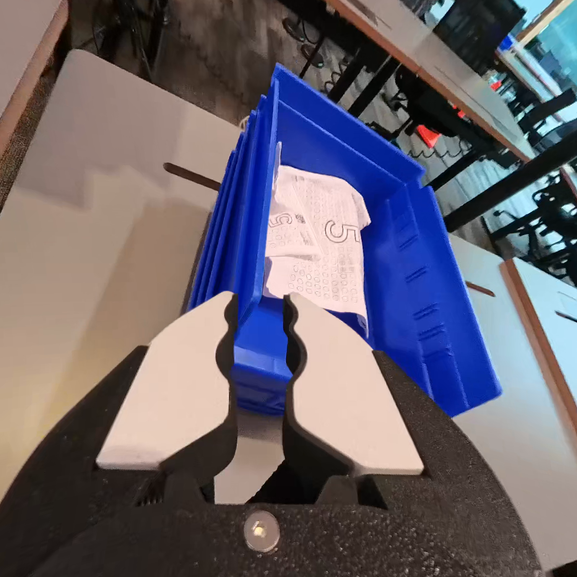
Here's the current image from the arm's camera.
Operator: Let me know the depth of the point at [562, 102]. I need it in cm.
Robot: The depth is 399.1 cm.
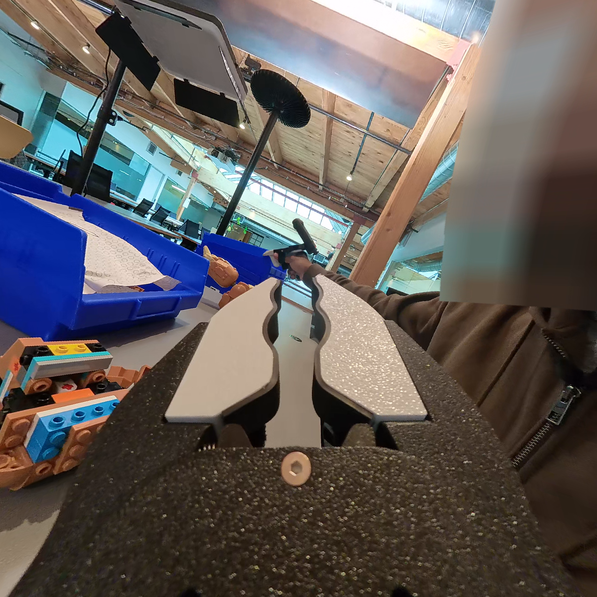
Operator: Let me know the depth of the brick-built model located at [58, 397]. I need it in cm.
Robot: The depth is 12.2 cm.
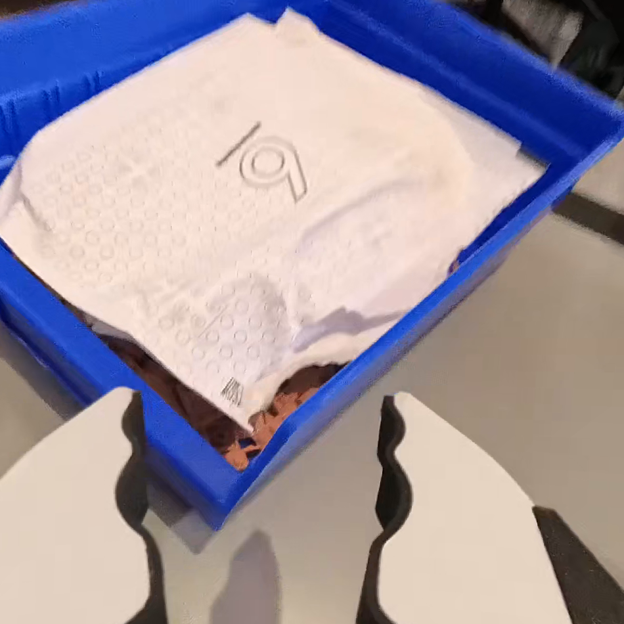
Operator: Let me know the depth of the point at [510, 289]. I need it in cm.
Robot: The depth is 37.4 cm.
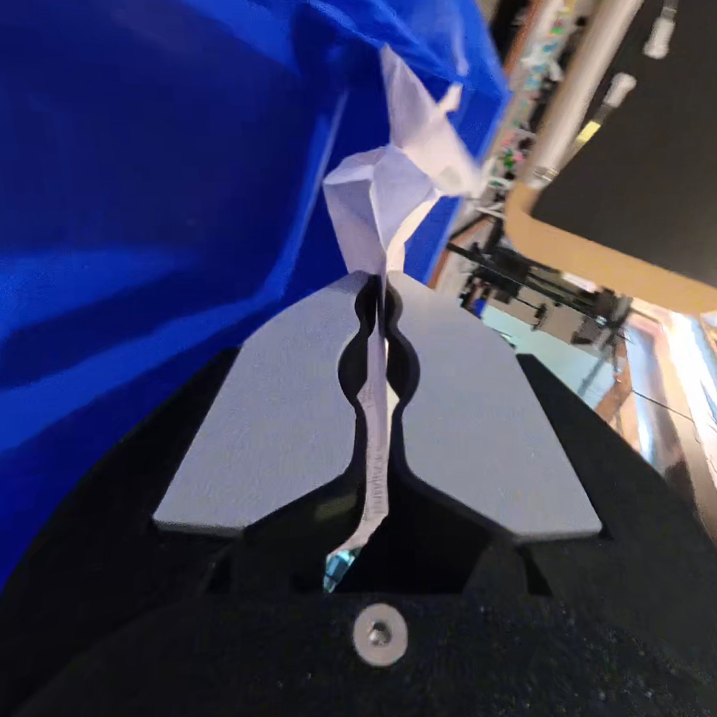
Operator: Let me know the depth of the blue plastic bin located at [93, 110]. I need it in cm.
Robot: The depth is 15.0 cm.
